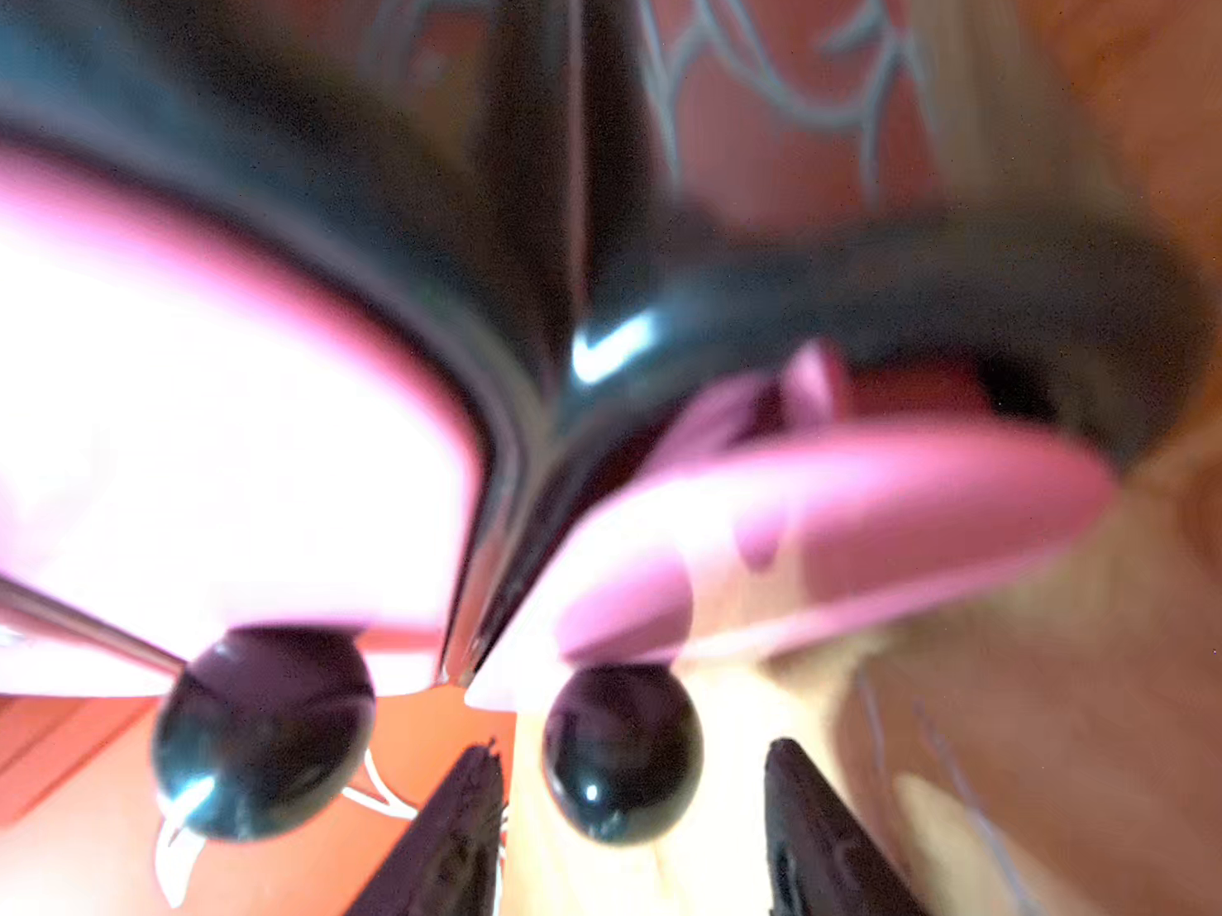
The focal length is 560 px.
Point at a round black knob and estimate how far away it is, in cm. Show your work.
Location: (620, 751)
Edges: (541, 754), (702, 754)
Span in pixels = 702 - 541 = 161 px
Actual span ≈ 2.5 cm
Depth = focal length · actual span / span in pixels = 560 · 2.5 / 161 = 8.7 cm
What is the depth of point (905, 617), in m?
0.086
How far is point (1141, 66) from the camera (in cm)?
6.2
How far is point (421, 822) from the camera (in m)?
0.075
